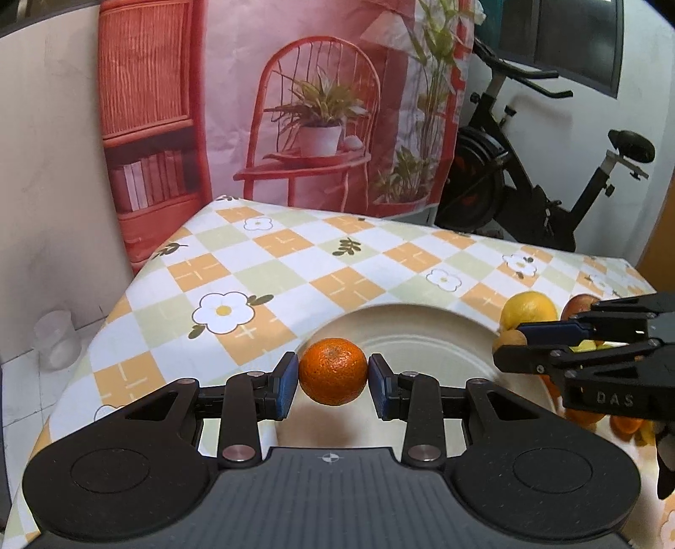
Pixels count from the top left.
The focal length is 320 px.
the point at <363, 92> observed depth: 76.2 cm
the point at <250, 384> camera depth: 9.8 cm
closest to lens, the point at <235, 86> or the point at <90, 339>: The point at <235, 86>
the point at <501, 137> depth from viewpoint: 108.3 cm
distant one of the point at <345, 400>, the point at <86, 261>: The point at <86, 261>
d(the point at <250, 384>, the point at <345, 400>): 6.4 cm
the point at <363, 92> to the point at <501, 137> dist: 70.9 cm
